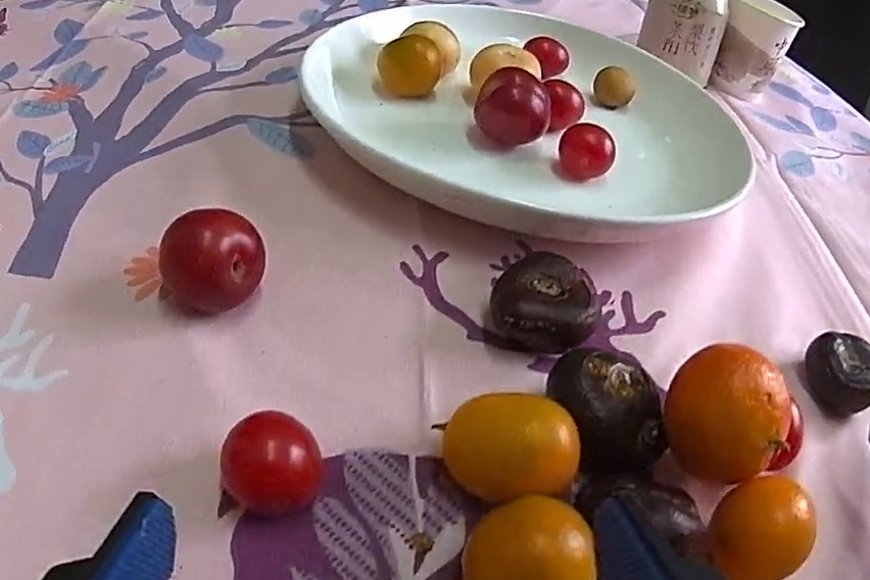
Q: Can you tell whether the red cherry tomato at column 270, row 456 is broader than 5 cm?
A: No
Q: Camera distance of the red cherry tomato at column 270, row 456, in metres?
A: The red cherry tomato at column 270, row 456 sits about 0.167 m away.
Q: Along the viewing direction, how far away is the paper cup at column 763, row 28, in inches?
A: That's 14.7 in.
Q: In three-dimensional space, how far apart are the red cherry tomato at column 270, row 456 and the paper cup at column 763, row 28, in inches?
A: My estimate is 18.5 in.
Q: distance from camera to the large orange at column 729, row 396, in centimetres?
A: About 16.5 cm.
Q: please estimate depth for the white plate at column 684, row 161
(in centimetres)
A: I'd say 32.5 cm.
